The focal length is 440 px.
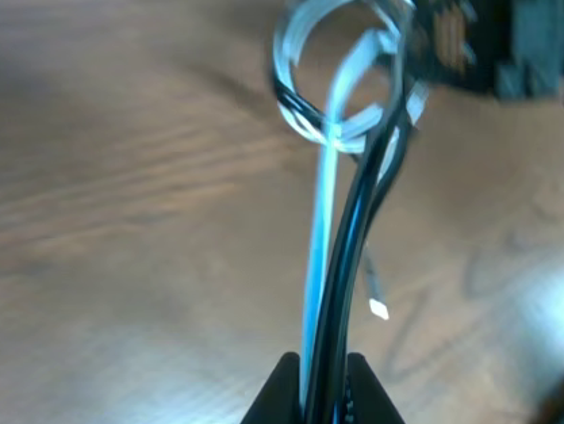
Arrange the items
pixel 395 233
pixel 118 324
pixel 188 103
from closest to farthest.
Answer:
pixel 118 324 < pixel 188 103 < pixel 395 233

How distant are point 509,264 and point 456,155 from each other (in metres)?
0.147

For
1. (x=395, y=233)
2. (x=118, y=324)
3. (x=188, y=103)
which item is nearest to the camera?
(x=118, y=324)

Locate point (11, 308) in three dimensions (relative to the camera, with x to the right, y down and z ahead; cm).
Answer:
(-18.9, 6.8, 32.4)

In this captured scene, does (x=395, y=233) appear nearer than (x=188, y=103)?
No

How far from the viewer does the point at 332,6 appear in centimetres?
50.5

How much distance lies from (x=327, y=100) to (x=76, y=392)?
1.138 ft

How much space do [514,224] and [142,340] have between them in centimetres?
44.5

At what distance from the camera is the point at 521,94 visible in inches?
8.18

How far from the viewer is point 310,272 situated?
41.0 cm

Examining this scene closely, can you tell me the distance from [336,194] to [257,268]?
0.112 meters

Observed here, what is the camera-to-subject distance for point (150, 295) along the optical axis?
358 mm

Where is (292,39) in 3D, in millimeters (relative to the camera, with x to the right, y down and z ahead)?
(13, -183, 473)

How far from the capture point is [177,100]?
0.409m

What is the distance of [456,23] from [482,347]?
36.4 centimetres

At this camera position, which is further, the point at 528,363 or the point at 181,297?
the point at 528,363

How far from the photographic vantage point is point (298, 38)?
1.561 ft

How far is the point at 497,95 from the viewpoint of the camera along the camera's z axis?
218mm

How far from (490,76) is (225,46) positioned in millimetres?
289

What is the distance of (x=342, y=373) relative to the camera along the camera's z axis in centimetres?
8.1

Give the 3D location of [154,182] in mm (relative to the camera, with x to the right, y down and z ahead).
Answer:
(-106, -25, 383)

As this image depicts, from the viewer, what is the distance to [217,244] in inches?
15.26
